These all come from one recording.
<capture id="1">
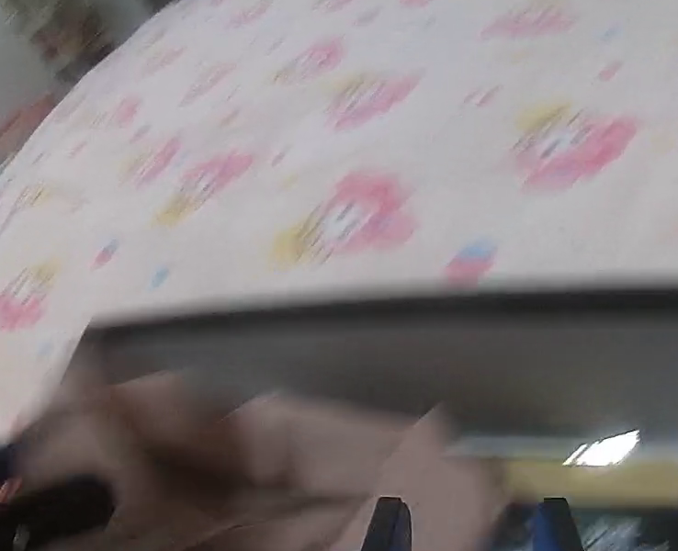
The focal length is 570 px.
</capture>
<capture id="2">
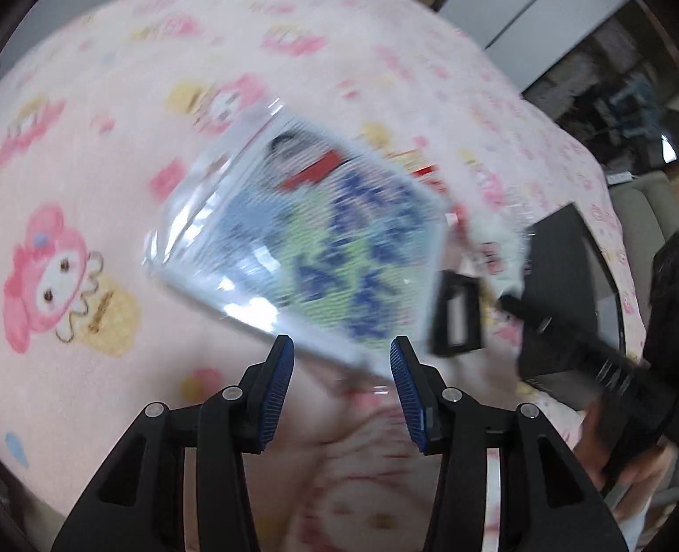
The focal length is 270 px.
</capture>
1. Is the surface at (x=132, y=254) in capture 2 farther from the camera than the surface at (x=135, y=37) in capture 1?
No
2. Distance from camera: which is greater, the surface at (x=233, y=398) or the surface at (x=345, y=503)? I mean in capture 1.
surface at (x=233, y=398)
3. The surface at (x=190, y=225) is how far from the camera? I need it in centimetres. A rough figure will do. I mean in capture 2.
15
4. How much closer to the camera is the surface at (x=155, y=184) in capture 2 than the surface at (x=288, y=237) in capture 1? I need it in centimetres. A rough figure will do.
27
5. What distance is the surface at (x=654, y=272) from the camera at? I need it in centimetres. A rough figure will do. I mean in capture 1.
26
